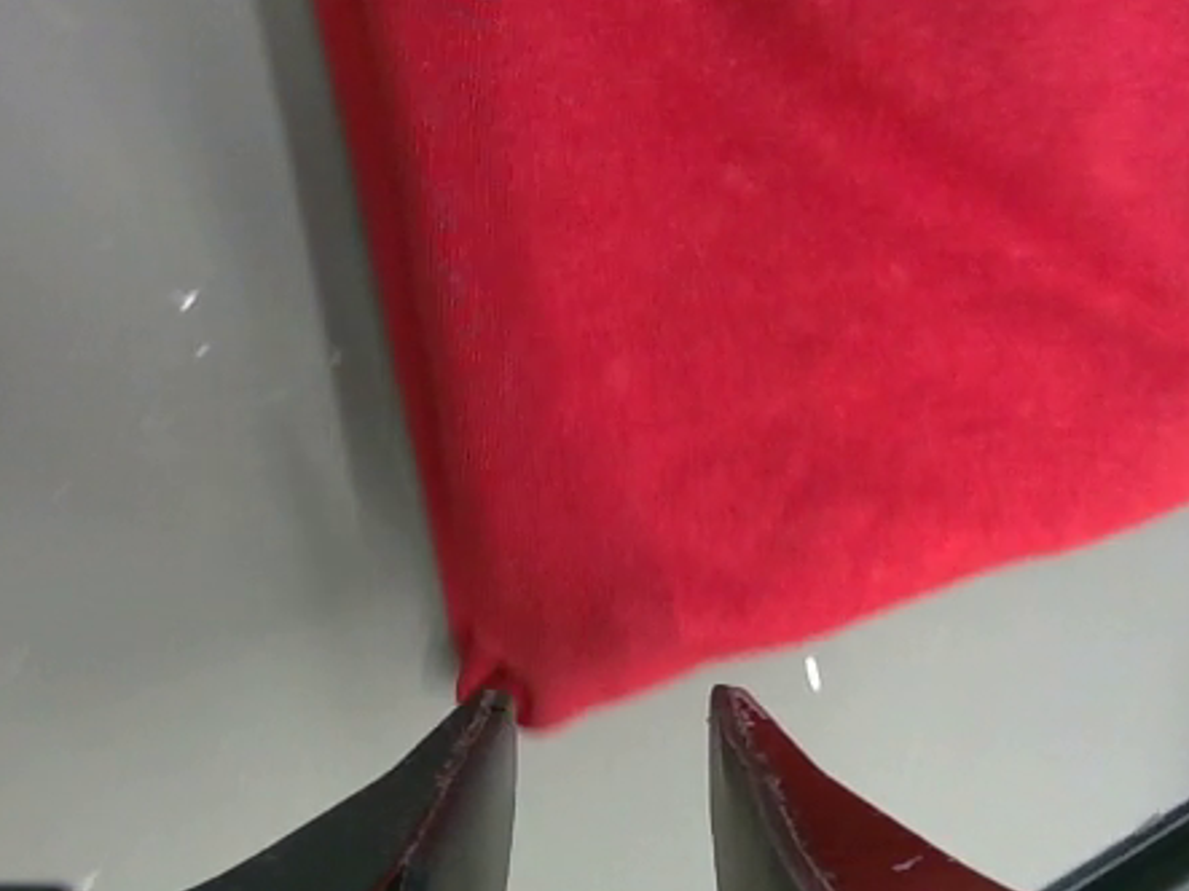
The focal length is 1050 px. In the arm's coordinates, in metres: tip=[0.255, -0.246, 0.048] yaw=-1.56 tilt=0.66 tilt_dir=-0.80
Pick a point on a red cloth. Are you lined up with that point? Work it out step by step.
Red cloth: pixel (836, 275)
Spot straight below the gripper: (533, 641)
Gap right in the image ≈ 0.062 m
Gap up in the image ≈ 0.051 m
Image right, in the arm's axes = (cos(yaw), sin(yaw)) = (cos(-1.56), sin(-1.56)) = (0.011, -1.000)
Image up, in the arm's axes = (-sin(yaw), cos(yaw)) = (1.000, 0.011)
Move = gap right × image right + gap up × image up = 0.062 × (0.011, -1.000) + 0.051 × (1.000, 0.011) = (0.052, -0.061) m
New position = tip + move = (0.255, -0.246) + (0.052, -0.061) = (0.307, -0.307) m
Length of the move = √(0.052² + (-0.061)²) = 0.080 m
Lined up (within 0.02 m)? 0.080 ≥ 0.02, so no
